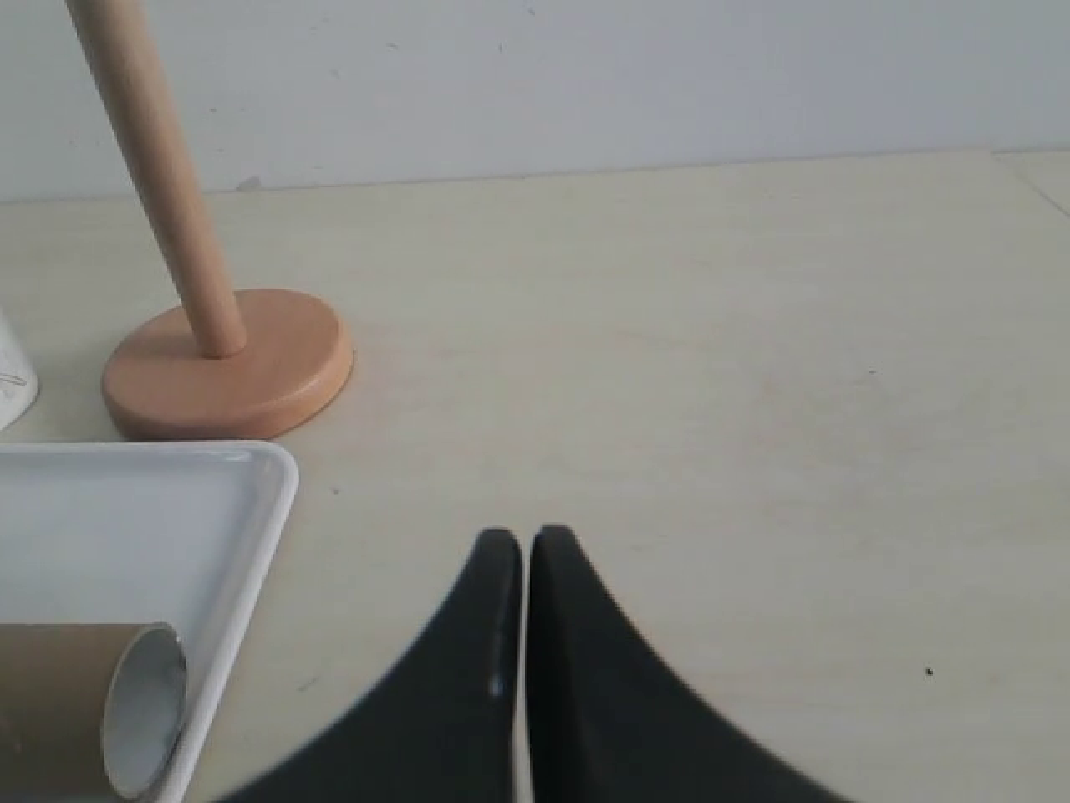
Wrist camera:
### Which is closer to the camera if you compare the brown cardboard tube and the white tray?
The brown cardboard tube

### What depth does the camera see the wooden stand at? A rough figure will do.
Around 43 centimetres

